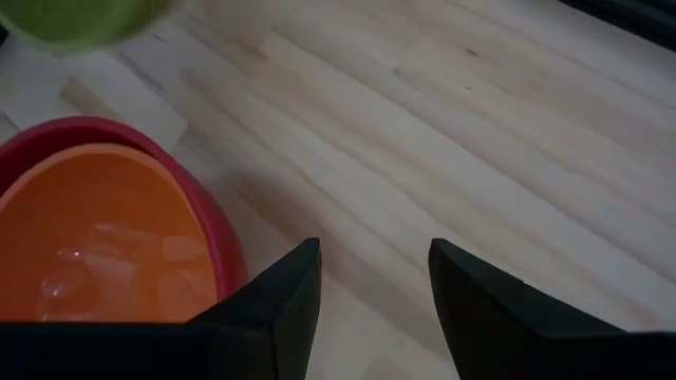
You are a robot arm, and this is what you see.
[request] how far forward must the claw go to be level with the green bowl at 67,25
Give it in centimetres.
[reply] about 24.2 centimetres
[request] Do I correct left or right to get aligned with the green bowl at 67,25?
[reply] left
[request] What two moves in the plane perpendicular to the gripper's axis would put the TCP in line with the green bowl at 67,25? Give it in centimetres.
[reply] left 25.7 centimetres; up 8.8 centimetres
